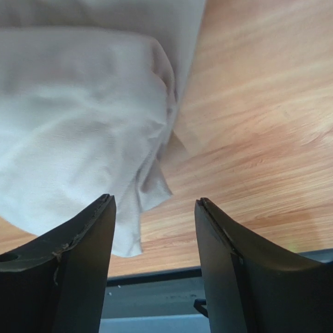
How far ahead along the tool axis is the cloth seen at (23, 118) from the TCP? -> 2.1 in.
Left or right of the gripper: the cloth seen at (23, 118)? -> Left.
